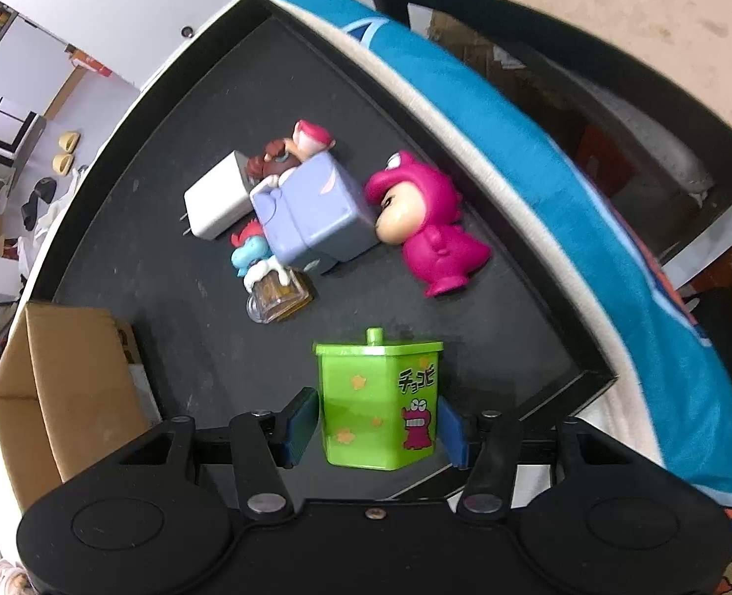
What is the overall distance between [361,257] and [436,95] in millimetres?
101

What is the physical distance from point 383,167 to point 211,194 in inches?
4.13

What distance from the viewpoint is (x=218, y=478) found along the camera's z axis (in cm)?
19.3

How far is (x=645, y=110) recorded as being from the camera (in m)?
0.151

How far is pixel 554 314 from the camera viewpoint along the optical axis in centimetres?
15.6

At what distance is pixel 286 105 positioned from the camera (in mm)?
219

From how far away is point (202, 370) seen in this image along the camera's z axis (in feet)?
0.721

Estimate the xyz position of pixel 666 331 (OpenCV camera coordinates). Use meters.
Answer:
(0.139, 0.014, 0.128)

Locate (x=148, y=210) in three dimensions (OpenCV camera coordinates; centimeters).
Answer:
(-17.9, -7.3, 25.9)

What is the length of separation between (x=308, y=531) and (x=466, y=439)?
5.6 cm

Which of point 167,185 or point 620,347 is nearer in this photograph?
point 620,347

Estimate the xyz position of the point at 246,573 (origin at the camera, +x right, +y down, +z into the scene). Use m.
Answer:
(-0.017, 0.039, 0.039)

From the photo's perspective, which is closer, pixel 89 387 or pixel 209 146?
pixel 89 387

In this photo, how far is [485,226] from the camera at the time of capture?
0.170 metres

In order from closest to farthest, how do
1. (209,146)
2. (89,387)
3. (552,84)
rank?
1. (89,387)
2. (552,84)
3. (209,146)

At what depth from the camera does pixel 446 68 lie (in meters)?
0.185

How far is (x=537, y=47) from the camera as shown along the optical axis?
7.16 inches

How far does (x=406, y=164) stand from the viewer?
0.151 metres

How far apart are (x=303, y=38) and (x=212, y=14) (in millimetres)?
1142

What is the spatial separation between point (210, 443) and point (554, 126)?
1.852ft

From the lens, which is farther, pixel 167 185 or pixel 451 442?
pixel 167 185

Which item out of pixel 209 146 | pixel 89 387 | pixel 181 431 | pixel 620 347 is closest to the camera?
pixel 181 431

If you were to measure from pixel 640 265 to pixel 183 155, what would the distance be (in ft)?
1.010
